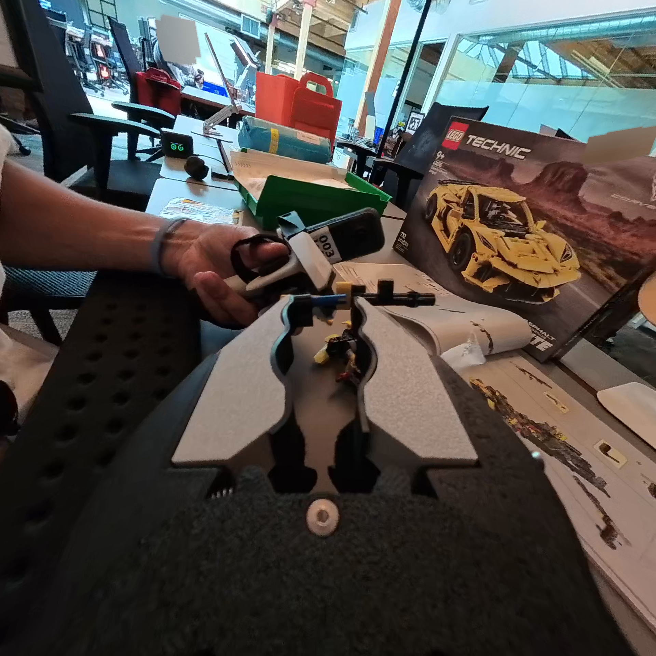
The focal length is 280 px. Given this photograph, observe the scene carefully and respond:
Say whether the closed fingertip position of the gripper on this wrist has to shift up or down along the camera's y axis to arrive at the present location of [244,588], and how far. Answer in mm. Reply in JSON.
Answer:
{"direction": "down", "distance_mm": 55}

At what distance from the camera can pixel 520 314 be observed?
0.43m

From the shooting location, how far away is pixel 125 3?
4.23m

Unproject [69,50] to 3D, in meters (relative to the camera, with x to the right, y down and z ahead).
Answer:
(-3.662, -3.938, 3.899)

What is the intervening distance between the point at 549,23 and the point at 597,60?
2.507ft

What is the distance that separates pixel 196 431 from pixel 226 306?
7.11 inches

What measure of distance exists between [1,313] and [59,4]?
6.69m

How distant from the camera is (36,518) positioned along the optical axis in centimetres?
13.3

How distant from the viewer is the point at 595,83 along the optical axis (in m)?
3.24

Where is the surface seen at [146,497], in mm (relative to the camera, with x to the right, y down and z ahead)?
(-37, 35, 56)

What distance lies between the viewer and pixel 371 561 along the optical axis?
44 mm

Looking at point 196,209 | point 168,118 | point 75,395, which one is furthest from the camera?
point 168,118

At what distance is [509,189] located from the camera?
430 mm

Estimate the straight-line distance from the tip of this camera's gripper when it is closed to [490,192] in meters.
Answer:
0.46

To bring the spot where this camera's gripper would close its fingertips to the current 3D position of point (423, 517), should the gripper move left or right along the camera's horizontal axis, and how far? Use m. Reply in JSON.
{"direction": "right", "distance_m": 0.018}

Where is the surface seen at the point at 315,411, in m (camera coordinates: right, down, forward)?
(-0.011, 0.075, 0.247)

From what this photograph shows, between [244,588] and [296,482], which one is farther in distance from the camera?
[296,482]

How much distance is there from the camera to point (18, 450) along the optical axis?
15.2cm

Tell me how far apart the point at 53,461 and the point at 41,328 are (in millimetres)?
592

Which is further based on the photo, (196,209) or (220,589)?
(196,209)

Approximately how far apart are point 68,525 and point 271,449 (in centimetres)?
14.6

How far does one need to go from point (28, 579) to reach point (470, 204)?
62.0 centimetres

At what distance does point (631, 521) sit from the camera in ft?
0.79

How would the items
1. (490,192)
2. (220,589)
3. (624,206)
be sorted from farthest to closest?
(490,192) > (624,206) > (220,589)

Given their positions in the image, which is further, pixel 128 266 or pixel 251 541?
pixel 128 266

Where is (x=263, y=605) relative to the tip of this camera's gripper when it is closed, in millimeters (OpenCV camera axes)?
(-9, 56, -112)

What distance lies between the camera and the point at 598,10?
2.97 m
